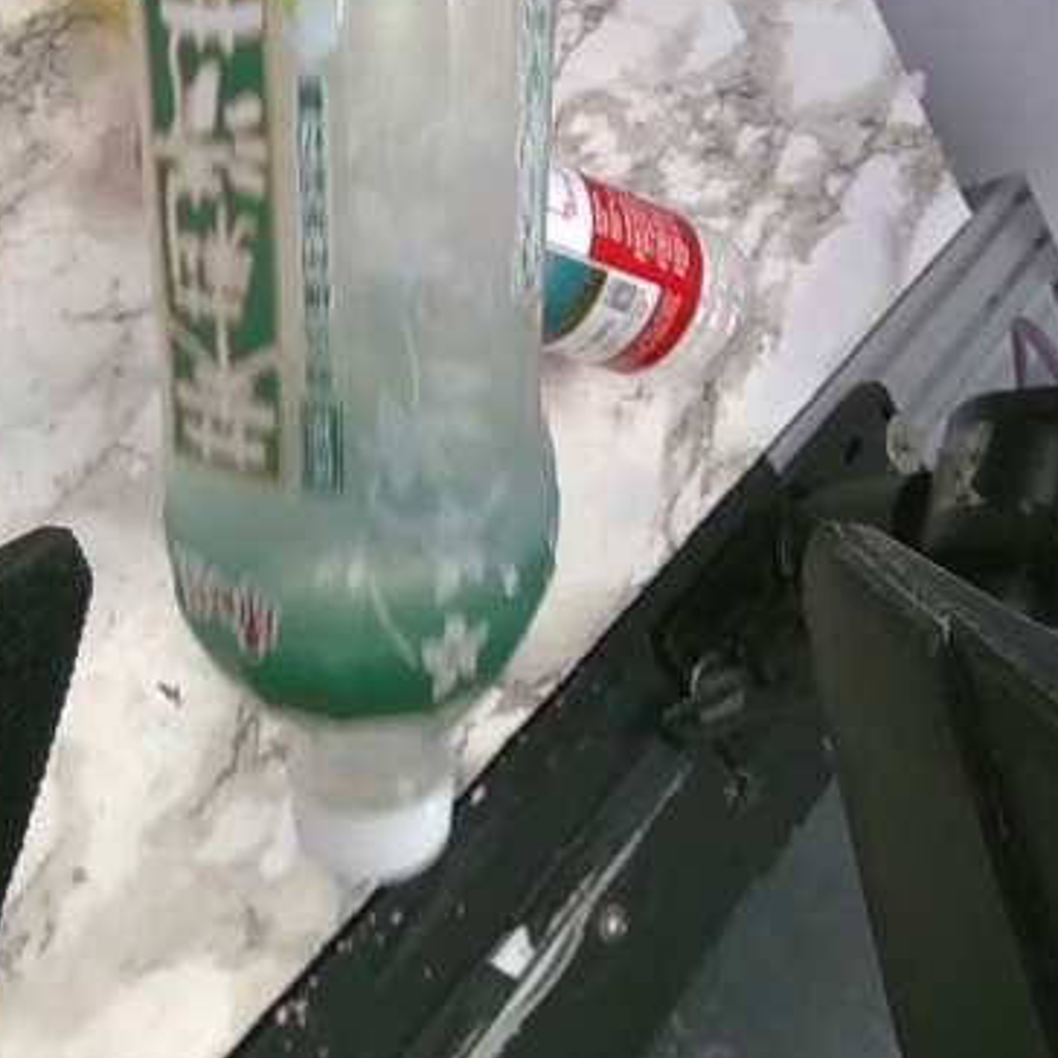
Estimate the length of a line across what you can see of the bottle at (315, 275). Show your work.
True size ≈ 5.5 cm
Endpoints: (157, 288), (543, 257)
Size in pixels = √((543 - 157)² + (288 - 257)²) = 387 px
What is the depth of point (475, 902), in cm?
41.6
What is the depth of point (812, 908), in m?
0.520
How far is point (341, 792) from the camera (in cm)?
21.0
